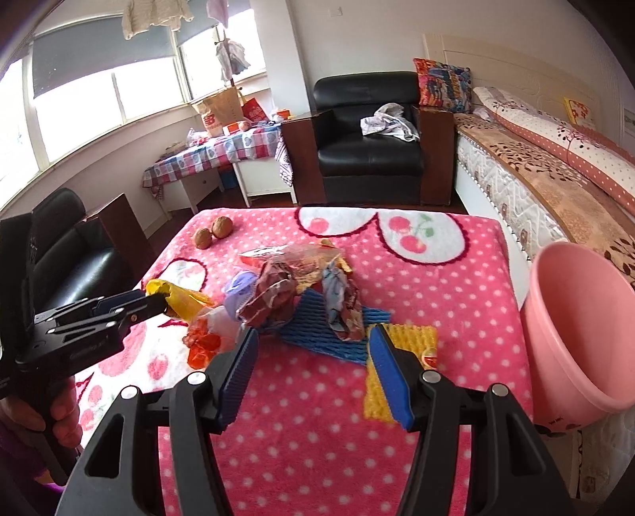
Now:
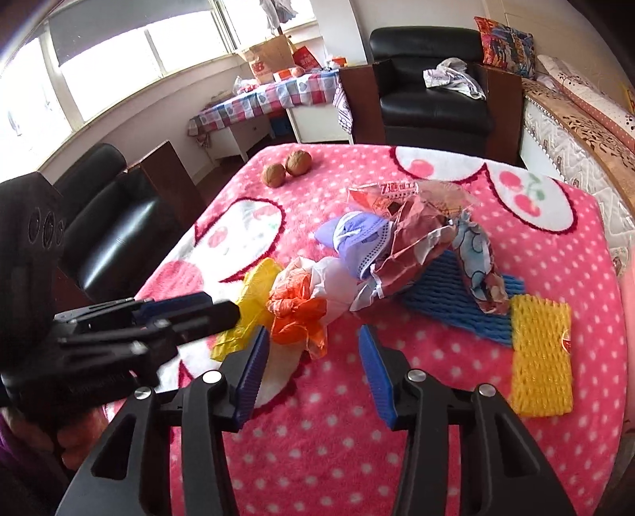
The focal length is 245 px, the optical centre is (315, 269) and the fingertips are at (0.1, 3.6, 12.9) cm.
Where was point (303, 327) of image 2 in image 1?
[206, 356]
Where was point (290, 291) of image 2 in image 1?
[196, 330]
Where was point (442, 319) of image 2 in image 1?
[309, 348]
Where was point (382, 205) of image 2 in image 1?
[260, 265]
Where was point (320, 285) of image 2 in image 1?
[213, 326]
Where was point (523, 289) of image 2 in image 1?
[388, 319]
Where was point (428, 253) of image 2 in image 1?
[273, 299]
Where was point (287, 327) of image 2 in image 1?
[197, 356]
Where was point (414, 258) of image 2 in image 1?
[264, 304]
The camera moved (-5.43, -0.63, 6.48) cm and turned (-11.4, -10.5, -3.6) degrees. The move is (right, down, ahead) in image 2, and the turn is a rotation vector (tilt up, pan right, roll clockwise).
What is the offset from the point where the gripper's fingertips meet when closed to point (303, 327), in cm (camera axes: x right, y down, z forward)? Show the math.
In image 1: (206, 356)
Lens distortion: too large to triangulate
Depth by eye ≈ 14.3 cm
Right of the camera = (x − centre x) × depth / focal length = (303 − 315) × 14.3 / 245 = -0.7 cm
Down from the camera = (y − centre y) × depth / focal length = (327 − 269) × 14.3 / 245 = 3.4 cm
Offset = (right, down, depth) − fingertips = (-0.7, 3.4, 14.3) − (0.1, 3.6, 12.9) = (-0.8, -0.2, 1.4) cm
Is that point where the fingertips would close? maybe
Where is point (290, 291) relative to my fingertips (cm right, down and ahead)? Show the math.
In image 1: (196, 330)
Lens distortion: too large to triangulate
Depth by eye ≈ 15.4 cm
Right of the camera = (x − centre x) × depth / focal length = (290 − 315) × 15.4 / 245 = -1.6 cm
Down from the camera = (y − centre y) × depth / focal length = (291 − 269) × 15.4 / 245 = 1.4 cm
Offset = (right, down, depth) − fingertips = (-1.6, 1.4, 15.4) − (0.1, 3.6, 12.9) = (-1.7, -2.2, 2.5) cm
Is that point where the fingertips would close? no
